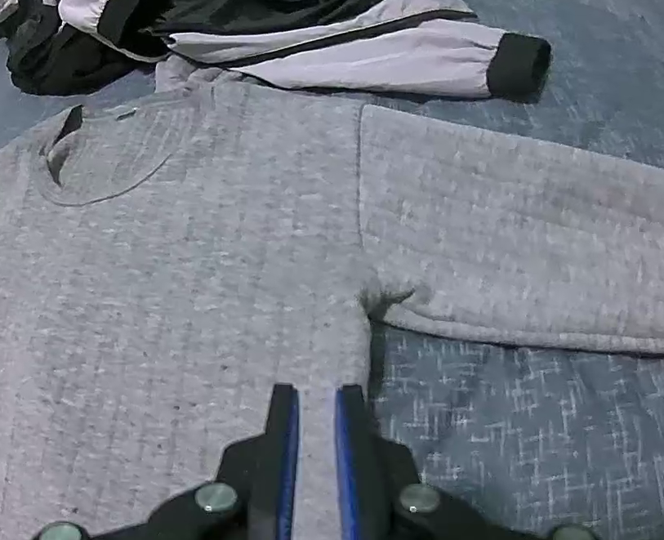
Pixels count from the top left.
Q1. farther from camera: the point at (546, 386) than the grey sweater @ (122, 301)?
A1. no

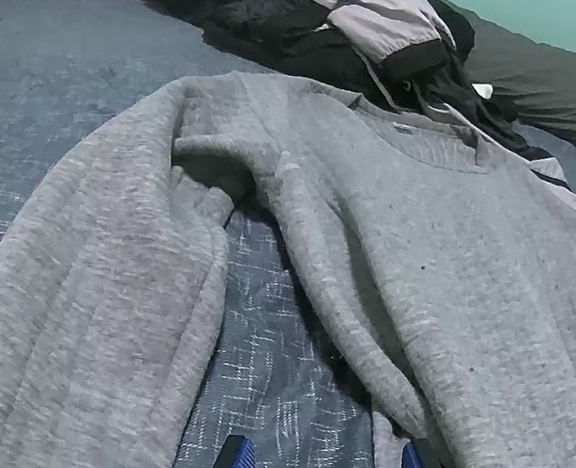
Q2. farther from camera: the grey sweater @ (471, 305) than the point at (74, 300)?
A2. yes

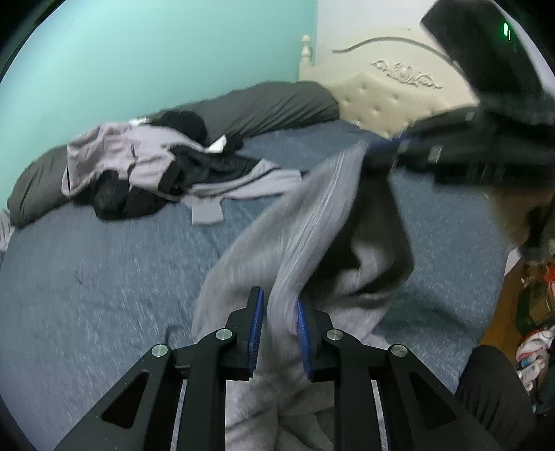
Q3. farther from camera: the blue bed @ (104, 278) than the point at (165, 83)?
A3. no

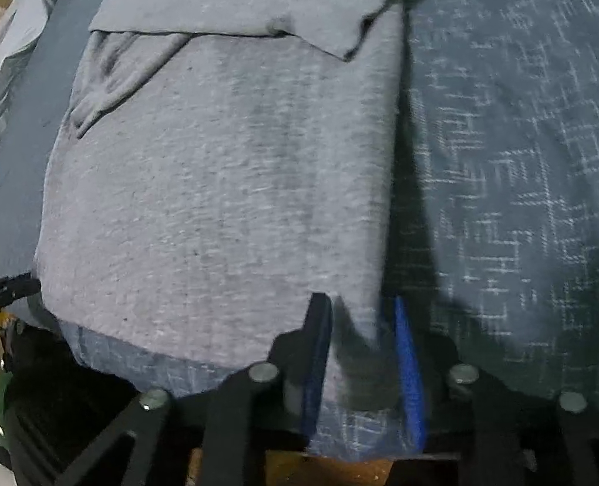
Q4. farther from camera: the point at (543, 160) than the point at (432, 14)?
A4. no

